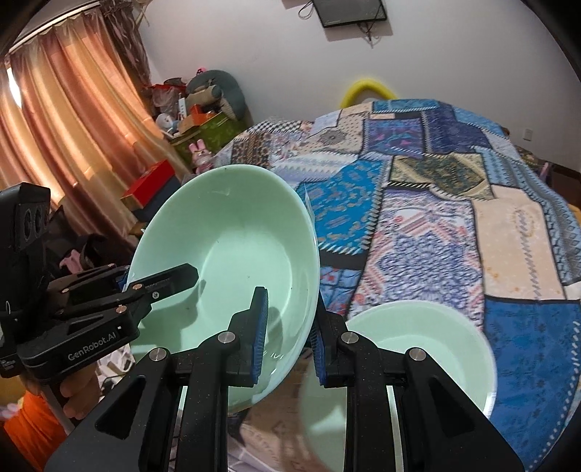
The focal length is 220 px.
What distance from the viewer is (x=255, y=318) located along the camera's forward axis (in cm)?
9.1

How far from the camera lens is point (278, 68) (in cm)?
122.0

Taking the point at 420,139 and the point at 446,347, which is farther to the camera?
the point at 420,139

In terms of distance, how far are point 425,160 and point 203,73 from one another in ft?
5.71

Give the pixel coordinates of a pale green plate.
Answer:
(429, 348)

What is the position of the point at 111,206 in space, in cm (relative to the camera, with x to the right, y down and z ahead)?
(-120.8, -24.1, 121.6)

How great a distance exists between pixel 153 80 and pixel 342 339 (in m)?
2.40

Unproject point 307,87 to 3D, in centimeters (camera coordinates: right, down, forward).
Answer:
(15.8, -106.3, 128.6)

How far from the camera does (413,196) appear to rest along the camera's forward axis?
335mm

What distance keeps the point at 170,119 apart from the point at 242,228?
6.201 ft

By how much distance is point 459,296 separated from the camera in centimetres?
19.6

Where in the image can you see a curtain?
[73, 120]

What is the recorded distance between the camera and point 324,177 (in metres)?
0.58

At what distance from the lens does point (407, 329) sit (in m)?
0.19

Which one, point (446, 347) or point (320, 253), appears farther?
point (320, 253)

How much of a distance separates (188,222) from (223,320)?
0.08m

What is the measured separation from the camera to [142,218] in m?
0.94

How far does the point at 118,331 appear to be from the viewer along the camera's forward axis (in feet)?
0.28
